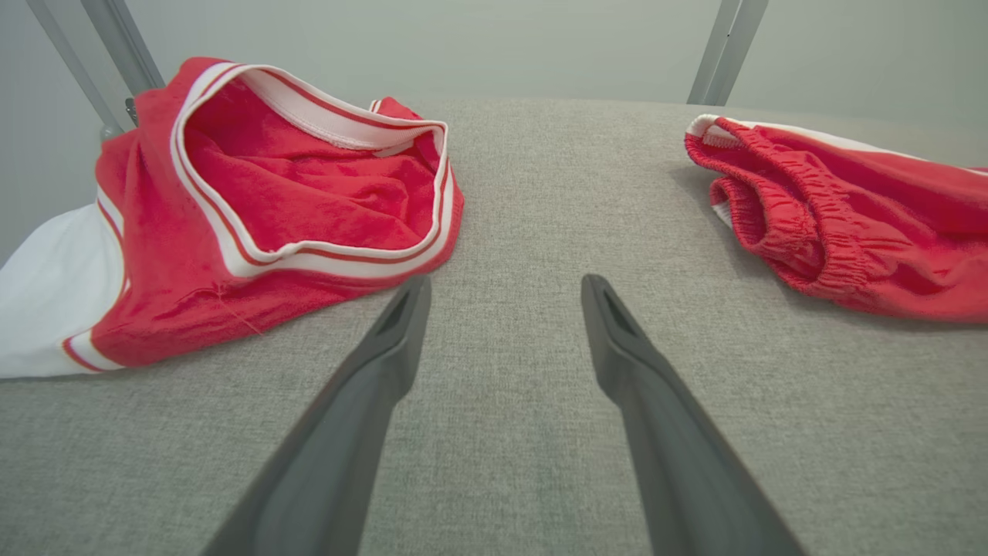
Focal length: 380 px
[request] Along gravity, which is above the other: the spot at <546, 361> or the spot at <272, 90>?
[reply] The spot at <272, 90>
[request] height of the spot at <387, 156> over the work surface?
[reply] Around 1.8cm
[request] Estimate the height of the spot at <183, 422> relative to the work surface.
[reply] Around 0.0cm
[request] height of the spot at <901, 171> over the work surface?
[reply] Around 3.5cm
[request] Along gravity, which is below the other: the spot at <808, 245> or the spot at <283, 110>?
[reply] The spot at <808, 245>
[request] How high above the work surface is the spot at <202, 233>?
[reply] Around 3.7cm
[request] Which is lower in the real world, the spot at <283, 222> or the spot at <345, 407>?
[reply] The spot at <283, 222>
